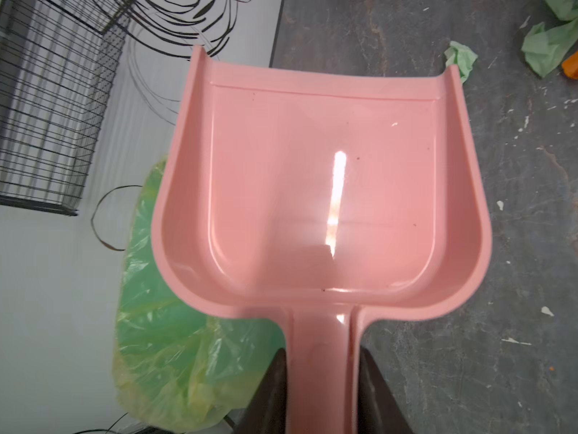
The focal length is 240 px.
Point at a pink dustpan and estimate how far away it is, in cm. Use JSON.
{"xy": [322, 219], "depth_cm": 12.9}
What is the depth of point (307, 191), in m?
0.131
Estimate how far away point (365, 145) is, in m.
0.137
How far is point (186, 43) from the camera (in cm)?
51.4
